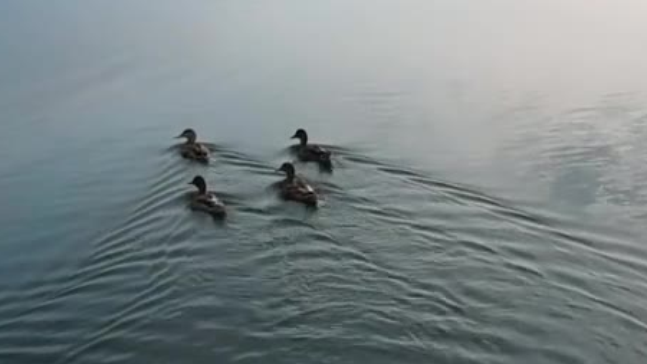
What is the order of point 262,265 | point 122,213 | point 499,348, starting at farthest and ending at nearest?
point 122,213 > point 262,265 > point 499,348

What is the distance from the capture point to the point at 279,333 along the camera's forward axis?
10.0 metres

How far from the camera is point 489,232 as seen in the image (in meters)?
11.6

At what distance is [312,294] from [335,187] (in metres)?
3.06

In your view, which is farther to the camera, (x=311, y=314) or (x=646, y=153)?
(x=646, y=153)

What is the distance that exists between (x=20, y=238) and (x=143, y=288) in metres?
2.75

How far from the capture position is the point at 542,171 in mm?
13728

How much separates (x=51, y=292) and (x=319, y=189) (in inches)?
155

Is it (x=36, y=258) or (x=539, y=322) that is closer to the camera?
(x=539, y=322)

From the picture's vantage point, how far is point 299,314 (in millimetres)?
10255

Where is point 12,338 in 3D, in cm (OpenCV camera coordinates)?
(-341, 172, 1037)

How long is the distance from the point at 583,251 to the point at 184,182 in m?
6.12

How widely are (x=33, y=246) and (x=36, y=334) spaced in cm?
249

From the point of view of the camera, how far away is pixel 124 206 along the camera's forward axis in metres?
13.7

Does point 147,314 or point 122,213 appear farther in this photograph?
point 122,213

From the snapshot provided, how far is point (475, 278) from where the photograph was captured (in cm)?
1064

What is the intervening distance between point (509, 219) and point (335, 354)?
3.60 meters

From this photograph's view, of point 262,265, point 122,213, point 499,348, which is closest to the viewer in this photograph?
point 499,348

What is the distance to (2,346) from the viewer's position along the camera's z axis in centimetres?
1023

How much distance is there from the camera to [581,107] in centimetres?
1616

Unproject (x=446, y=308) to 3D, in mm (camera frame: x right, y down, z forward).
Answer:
(1337, 1376, 10150)

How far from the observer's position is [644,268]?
35.5 feet

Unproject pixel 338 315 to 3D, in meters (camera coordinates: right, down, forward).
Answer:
(0.16, 1.45, 10.13)
